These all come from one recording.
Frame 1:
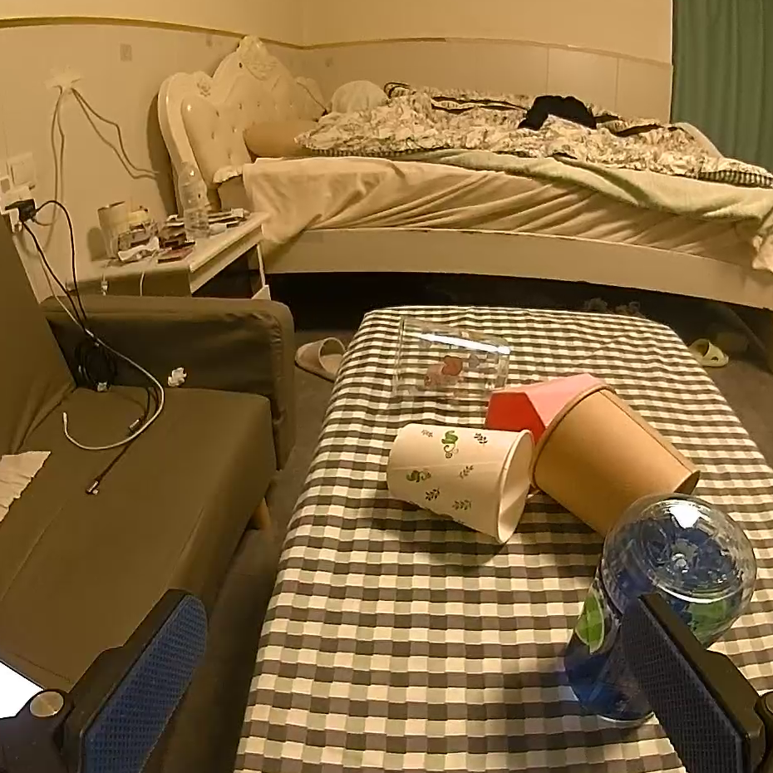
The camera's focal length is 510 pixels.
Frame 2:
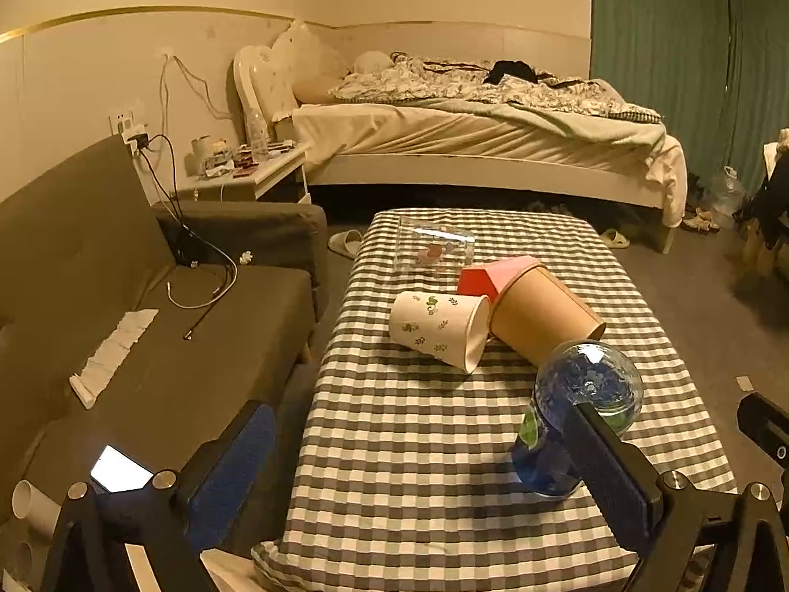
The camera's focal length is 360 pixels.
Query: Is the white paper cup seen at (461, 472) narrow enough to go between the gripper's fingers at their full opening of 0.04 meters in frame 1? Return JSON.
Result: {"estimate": false}
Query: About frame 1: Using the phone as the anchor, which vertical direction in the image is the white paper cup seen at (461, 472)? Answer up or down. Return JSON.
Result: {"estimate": "up"}
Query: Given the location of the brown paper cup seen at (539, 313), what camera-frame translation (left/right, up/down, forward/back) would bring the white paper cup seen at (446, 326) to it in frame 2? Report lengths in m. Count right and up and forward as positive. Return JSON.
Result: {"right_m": 0.082, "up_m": 0.011, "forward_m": -0.004}
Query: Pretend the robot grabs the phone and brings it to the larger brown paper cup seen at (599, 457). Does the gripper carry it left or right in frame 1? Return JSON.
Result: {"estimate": "right"}
